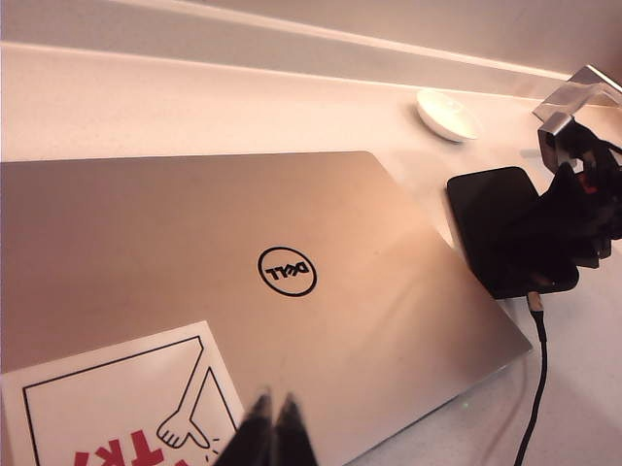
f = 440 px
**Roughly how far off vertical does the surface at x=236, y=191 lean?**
89 degrees

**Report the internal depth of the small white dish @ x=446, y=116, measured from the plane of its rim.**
0.5 in

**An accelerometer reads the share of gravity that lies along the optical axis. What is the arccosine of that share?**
49 degrees

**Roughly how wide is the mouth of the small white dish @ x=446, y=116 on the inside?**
3.6 in

